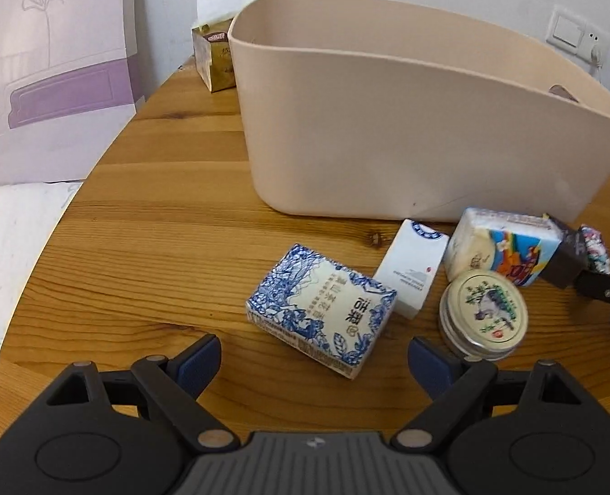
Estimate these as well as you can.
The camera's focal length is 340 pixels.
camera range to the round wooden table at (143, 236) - 216 millimeters
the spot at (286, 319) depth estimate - 156 millimeters
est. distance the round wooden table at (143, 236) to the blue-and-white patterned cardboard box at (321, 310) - 138 millimeters
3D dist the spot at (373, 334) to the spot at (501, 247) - 90 millimeters
